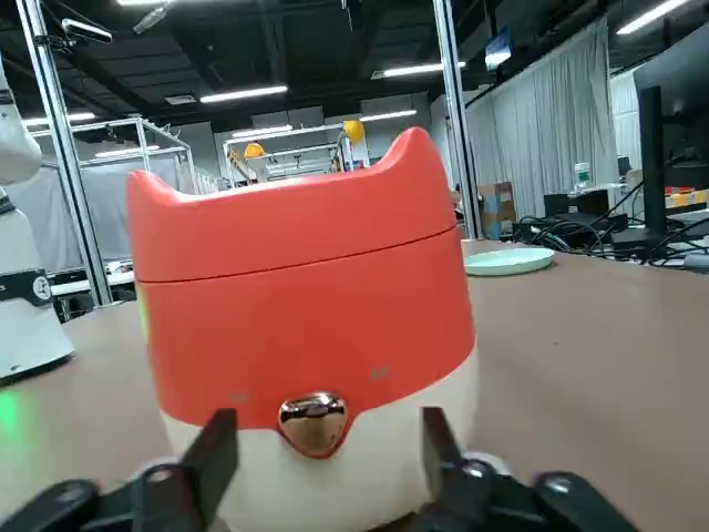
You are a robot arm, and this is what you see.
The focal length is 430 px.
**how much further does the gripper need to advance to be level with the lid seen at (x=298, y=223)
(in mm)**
10

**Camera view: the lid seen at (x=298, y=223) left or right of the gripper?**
left

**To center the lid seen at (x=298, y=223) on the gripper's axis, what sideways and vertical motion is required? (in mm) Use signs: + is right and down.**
(-13, -70)

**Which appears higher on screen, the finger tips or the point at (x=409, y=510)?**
the finger tips

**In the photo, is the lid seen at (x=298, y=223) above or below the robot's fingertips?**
above

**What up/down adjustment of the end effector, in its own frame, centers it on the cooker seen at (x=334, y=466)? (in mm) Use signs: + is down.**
27

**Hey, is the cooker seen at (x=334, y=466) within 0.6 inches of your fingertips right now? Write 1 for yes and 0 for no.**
0

